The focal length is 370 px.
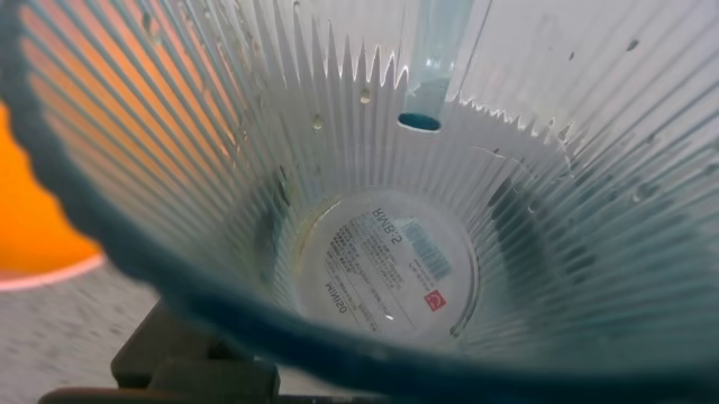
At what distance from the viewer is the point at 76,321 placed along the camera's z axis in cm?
22.8

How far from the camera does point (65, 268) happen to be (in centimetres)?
17.5

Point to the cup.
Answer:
(382, 258)

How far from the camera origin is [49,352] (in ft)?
0.720

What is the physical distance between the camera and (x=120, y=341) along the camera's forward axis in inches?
9.13

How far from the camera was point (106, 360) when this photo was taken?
226 millimetres

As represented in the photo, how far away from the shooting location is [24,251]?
0.188 metres

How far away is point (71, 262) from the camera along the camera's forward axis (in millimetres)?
180
